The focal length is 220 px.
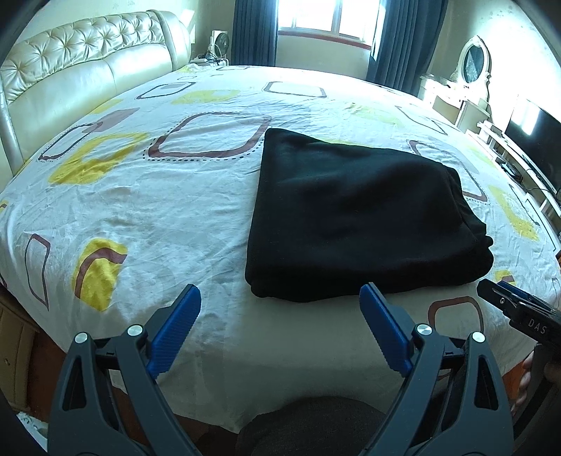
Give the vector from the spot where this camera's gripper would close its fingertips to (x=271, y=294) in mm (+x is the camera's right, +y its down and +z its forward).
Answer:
(-6, 16, 26)

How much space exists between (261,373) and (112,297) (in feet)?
0.486

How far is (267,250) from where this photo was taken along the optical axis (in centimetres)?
15.6

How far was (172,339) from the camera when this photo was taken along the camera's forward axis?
74 mm

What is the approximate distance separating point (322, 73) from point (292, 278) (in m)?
1.425

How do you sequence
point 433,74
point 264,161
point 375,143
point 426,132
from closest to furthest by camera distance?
point 264,161
point 375,143
point 426,132
point 433,74

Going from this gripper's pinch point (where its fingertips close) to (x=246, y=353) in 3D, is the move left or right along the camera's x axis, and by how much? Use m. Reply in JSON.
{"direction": "left", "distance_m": 0.025}

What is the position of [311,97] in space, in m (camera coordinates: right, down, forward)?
(0.103, -0.419, 0.605)

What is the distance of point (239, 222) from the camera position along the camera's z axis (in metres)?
0.219

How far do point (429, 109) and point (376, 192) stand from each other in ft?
4.444

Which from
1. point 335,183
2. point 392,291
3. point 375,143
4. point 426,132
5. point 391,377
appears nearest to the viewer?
point 391,377

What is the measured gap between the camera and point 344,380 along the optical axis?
0.134 m

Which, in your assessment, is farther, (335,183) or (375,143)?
(375,143)

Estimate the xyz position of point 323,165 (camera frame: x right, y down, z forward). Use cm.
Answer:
(5.0, -7.0, 23.7)

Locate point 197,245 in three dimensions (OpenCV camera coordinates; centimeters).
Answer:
(-7.9, 1.7, 19.6)

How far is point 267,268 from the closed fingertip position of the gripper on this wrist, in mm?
20

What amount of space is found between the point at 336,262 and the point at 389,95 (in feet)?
4.019

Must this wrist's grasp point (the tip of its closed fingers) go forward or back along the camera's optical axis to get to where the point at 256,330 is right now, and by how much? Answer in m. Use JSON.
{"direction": "forward", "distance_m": 0.021}

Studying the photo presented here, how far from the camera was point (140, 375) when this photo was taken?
0.145 ft

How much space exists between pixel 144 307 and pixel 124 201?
0.162 metres

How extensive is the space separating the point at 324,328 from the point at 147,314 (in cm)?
14.6

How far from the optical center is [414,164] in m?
0.215

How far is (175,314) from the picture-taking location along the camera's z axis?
8.1cm

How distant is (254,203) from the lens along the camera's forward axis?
0.239 meters

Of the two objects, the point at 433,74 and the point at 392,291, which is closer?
the point at 392,291

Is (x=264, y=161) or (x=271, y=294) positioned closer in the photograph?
(x=271, y=294)

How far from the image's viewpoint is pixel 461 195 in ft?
0.806
